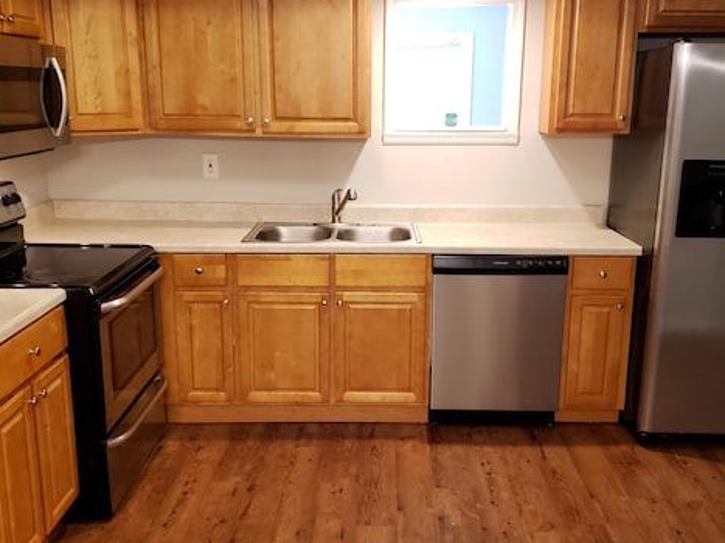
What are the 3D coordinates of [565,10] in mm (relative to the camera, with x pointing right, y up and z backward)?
(903, 1161, -3291)

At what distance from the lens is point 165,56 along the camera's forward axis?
3.34m

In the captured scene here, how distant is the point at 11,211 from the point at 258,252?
997 millimetres

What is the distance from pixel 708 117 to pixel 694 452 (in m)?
1.44

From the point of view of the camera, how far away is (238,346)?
133 inches

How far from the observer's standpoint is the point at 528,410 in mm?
3411

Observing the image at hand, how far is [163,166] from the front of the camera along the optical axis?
3771mm

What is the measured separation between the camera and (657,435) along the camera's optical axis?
3289 millimetres

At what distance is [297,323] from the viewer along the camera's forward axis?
334 centimetres

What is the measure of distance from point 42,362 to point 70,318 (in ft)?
0.78

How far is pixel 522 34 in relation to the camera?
11.8ft

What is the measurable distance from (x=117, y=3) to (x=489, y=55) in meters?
3.13

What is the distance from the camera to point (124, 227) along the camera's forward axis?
3.64 meters

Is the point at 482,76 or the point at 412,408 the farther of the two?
the point at 482,76

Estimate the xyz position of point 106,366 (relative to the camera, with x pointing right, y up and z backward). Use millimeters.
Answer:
(-892, -332, -2578)

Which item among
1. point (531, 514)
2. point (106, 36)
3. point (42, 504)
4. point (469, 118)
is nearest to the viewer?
point (42, 504)

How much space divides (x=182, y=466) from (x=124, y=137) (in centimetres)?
169

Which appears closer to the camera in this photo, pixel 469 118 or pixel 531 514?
pixel 531 514

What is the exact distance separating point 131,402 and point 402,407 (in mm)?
1245

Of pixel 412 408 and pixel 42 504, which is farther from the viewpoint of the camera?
pixel 412 408

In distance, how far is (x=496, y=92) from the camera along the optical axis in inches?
225

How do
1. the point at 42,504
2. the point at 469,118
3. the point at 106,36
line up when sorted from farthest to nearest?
1. the point at 469,118
2. the point at 106,36
3. the point at 42,504

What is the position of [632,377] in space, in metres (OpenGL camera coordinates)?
(1.23, -0.48, -3.36)
